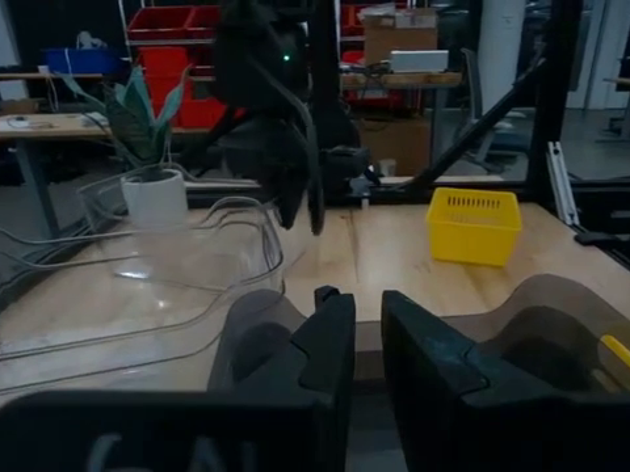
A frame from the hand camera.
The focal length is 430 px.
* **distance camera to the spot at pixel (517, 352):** 26.2 centimetres
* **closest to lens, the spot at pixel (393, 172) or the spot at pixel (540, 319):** The spot at pixel (540, 319)
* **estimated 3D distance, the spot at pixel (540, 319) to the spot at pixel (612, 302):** 26.9 centimetres
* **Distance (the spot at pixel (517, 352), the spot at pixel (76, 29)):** 556.8 centimetres
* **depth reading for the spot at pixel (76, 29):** 460.3 centimetres
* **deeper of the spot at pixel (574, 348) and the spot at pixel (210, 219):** The spot at pixel (210, 219)
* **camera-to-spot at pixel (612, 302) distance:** 44.4 centimetres
